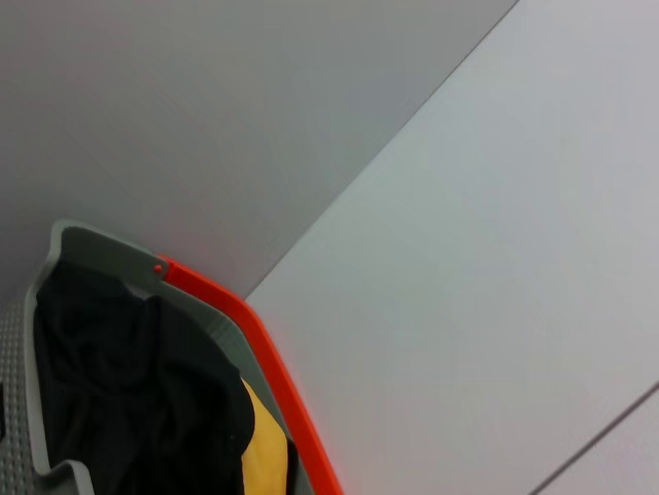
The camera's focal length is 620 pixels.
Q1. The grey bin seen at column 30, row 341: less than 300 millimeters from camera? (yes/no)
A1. No

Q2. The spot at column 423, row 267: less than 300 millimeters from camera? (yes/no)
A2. No

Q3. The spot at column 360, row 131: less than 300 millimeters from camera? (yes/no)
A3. No

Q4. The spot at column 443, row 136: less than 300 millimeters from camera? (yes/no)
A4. No

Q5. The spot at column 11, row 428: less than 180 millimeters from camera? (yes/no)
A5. No

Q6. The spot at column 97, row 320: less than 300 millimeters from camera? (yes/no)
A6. No

